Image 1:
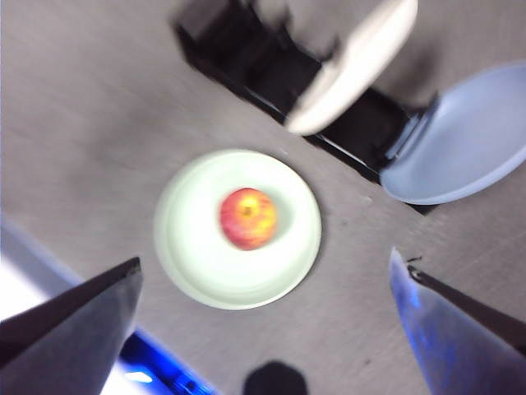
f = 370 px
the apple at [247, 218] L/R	left
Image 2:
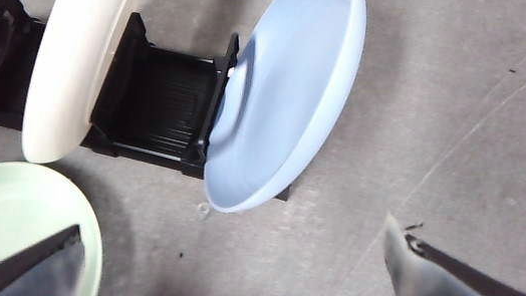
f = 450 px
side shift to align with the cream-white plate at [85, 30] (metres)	left: 0.089
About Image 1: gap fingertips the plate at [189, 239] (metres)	0.351
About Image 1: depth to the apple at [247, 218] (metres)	0.412
